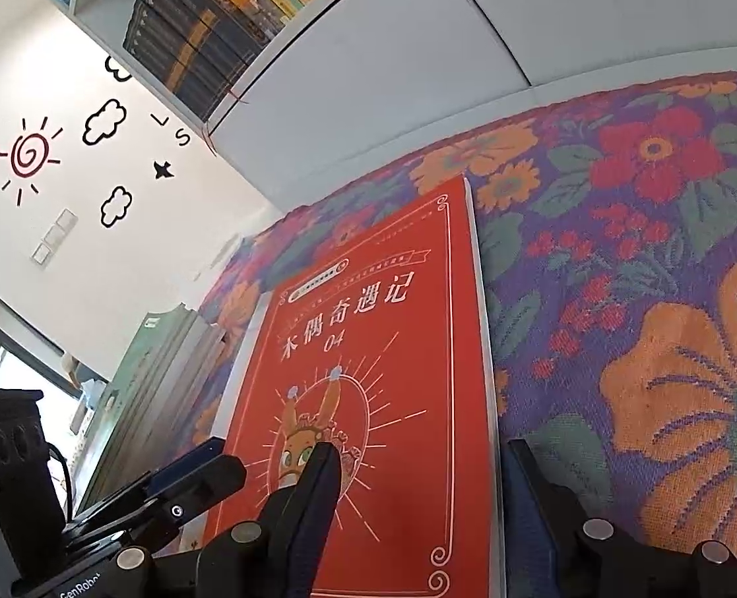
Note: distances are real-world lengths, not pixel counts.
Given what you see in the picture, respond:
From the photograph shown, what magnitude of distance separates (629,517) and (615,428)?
28 millimetres

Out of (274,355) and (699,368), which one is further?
(274,355)

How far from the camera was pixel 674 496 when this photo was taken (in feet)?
0.244

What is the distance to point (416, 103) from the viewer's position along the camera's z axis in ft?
1.260

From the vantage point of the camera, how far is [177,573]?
0.066 meters

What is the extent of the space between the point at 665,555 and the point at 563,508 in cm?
2.8

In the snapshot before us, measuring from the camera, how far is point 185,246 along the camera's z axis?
1671 millimetres

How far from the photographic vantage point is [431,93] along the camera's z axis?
0.367m

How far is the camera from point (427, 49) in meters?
0.324

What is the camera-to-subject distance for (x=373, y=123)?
0.431 m

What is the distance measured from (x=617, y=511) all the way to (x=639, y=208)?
13.0 cm

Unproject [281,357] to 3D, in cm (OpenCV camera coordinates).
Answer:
(-5.8, 3.7, 26.3)

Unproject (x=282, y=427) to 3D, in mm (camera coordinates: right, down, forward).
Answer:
(-48, 69, 212)

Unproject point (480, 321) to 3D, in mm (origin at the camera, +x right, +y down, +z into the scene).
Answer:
(45, 9, 161)

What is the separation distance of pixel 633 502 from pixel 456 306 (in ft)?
0.367

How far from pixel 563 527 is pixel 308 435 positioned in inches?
5.59

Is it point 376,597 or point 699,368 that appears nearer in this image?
point 699,368

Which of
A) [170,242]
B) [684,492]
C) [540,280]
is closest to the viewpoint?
[684,492]

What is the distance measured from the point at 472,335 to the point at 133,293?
172.5cm

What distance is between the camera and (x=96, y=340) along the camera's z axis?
1.418 meters

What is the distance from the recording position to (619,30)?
217 millimetres

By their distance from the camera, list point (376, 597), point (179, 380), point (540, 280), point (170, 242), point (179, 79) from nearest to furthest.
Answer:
1. point (376, 597)
2. point (540, 280)
3. point (179, 380)
4. point (179, 79)
5. point (170, 242)

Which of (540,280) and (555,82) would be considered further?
(555,82)
